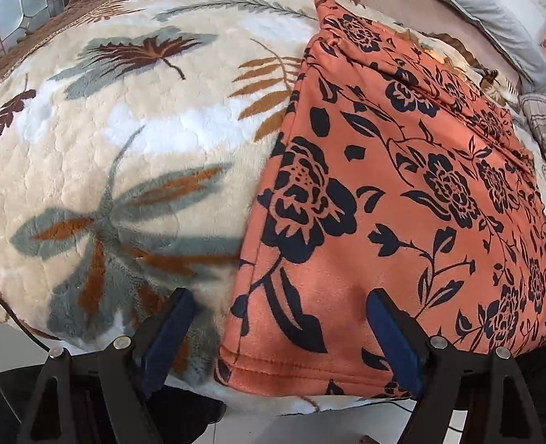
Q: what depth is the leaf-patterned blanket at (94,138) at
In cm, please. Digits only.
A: 13
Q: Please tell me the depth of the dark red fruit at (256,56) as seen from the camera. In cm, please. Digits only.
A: not in this picture
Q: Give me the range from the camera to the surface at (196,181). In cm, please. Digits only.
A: 13
